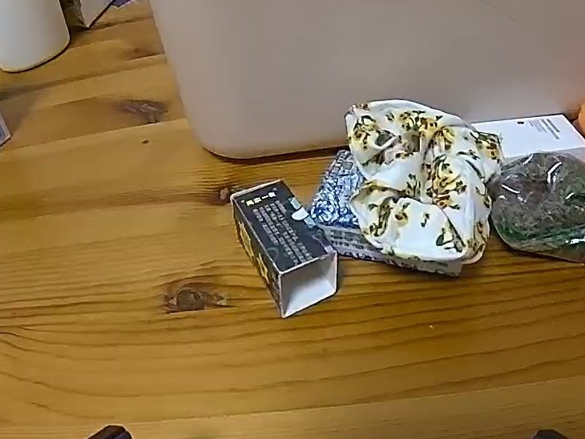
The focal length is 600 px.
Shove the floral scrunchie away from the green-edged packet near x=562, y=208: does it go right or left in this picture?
left
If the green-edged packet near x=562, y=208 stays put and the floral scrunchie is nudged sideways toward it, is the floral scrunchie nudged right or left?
right
